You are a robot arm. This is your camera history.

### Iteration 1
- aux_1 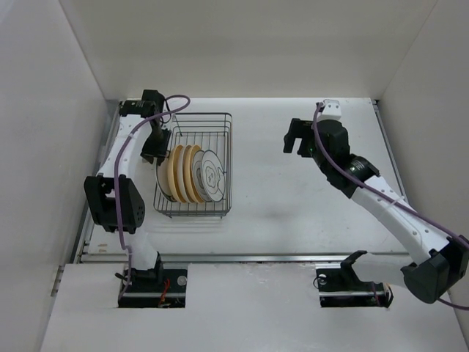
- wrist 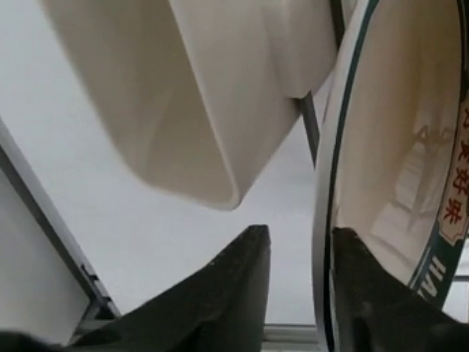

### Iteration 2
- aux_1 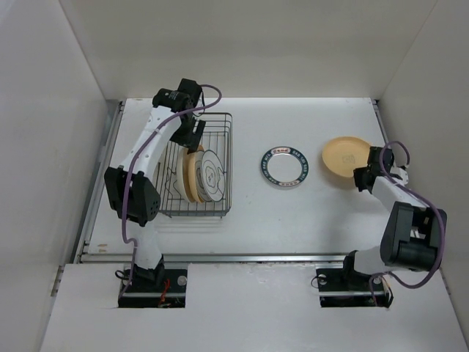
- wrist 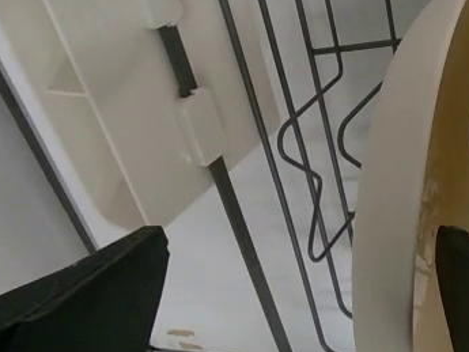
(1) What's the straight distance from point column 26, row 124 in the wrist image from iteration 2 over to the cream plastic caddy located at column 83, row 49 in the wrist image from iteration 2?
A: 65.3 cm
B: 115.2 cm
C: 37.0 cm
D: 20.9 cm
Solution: C: 37.0 cm
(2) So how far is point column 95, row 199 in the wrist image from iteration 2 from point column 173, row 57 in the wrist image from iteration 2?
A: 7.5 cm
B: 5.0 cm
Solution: A: 7.5 cm
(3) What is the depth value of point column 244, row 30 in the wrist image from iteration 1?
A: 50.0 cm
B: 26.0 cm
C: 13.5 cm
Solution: C: 13.5 cm
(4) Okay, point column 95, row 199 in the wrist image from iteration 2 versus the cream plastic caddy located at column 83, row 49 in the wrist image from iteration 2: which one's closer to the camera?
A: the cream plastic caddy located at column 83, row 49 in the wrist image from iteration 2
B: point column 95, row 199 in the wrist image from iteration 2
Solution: A: the cream plastic caddy located at column 83, row 49 in the wrist image from iteration 2
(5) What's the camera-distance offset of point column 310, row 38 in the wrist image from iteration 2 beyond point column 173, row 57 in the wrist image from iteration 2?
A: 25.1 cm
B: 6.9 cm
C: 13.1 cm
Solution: B: 6.9 cm
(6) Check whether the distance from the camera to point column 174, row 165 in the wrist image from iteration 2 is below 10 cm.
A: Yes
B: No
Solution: B: No
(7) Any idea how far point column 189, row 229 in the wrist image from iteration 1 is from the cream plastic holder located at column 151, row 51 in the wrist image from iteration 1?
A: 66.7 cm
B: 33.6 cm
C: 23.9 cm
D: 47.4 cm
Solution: C: 23.9 cm
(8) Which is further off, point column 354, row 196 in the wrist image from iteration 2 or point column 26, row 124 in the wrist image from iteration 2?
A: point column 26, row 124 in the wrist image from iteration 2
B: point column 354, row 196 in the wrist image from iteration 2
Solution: A: point column 26, row 124 in the wrist image from iteration 2
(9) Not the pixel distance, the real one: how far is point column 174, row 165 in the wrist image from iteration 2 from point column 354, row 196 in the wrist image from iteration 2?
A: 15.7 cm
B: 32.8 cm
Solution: A: 15.7 cm
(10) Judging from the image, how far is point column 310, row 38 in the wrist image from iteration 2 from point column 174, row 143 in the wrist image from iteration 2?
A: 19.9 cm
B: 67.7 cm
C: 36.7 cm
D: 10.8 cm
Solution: D: 10.8 cm
